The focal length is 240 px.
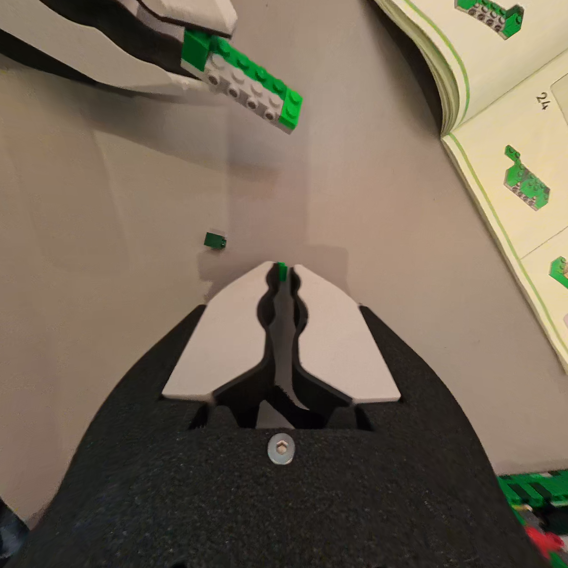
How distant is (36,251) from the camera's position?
0.466ft

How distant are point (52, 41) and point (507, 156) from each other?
0.238 metres

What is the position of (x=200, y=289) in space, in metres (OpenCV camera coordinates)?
(-0.053, 0.003, 0.152)

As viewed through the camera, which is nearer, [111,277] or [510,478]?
[111,277]

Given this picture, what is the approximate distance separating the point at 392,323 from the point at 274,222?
0.345ft

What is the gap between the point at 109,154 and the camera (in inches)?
5.44

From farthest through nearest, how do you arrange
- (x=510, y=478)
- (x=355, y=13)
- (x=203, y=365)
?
(x=510, y=478) → (x=355, y=13) → (x=203, y=365)

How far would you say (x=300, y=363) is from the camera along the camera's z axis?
72mm

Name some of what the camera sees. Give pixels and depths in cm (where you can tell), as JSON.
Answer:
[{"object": "dark green small brick", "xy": [214, 240], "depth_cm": 14.1}, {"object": "open instruction booklet", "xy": [504, 153], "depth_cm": 15.1}, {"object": "long studded plate", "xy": [249, 83], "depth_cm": 9.5}, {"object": "small bright green brick", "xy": [281, 272]}]

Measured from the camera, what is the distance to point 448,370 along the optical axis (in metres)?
0.171

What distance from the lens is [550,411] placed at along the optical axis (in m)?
0.182

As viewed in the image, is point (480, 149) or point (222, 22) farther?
point (480, 149)

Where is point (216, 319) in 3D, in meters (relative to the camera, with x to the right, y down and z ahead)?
(-0.025, 0.013, 0.087)

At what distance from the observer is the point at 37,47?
0.095 m

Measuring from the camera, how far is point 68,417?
15.6 centimetres

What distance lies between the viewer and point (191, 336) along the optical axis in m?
0.081

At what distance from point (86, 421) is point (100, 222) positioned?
0.131m

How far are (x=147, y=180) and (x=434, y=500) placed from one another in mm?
177
